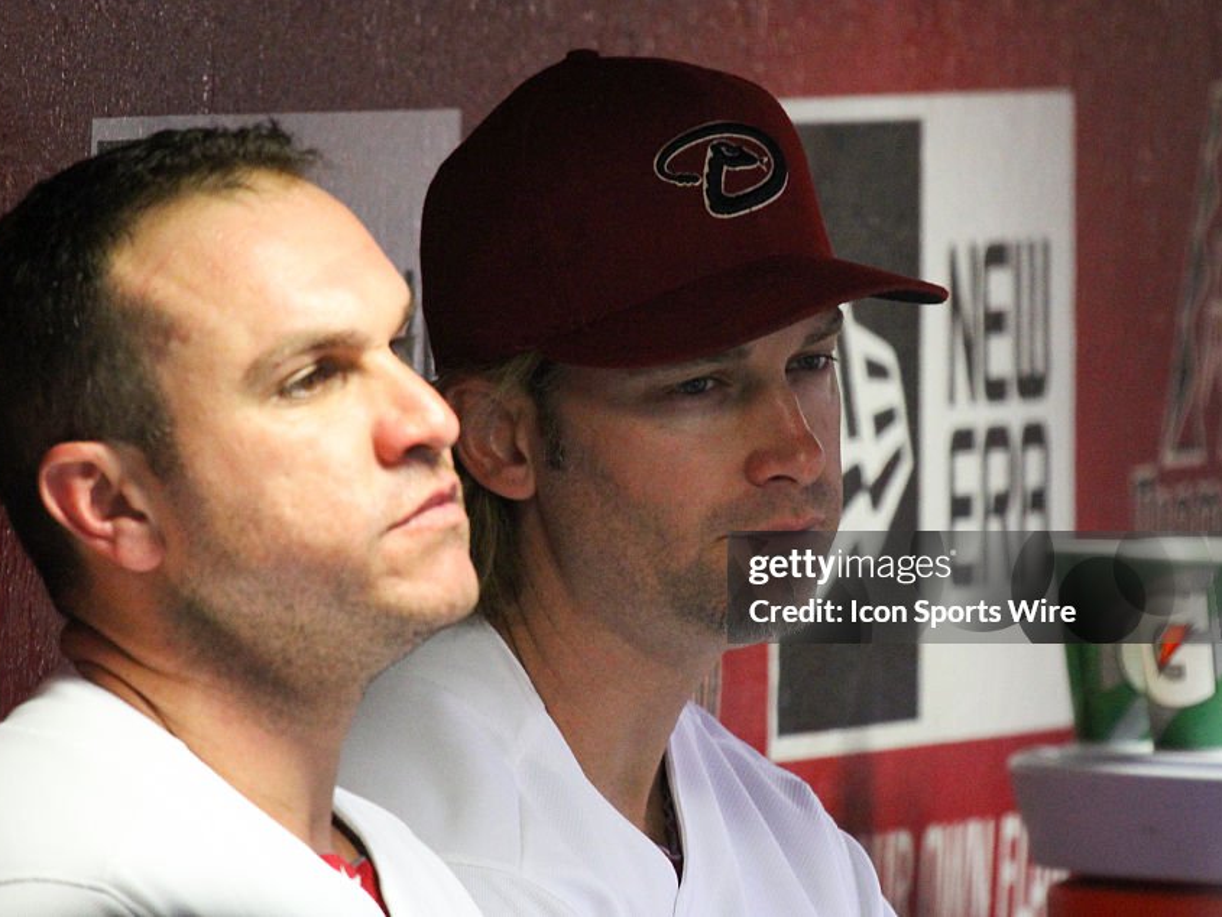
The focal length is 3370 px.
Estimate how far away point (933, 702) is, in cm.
215.4
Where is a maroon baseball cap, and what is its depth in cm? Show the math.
Position in the image: (629, 224)
Edge pixels: (424, 233), (940, 287)
Apparent span = √((940 - 424)² + (287 - 233)²) = 519 px
True span ≈ 23.8 cm
Distance = focal length × true span / apparent span = 3370 × 23.8 / 519 = 154.5 cm
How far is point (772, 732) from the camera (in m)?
2.012
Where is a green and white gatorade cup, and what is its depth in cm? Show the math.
Position in the image: (1208, 640)
Edge pixels: (1205, 537), (1211, 747)
Apparent span = √((1211 - 1205)² + (747 - 537)²) = 210 px
True span ≈ 11.6 cm
Distance = focal length × true span / apparent span = 3370 × 11.6 / 210 = 186.2 cm
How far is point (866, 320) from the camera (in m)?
2.065
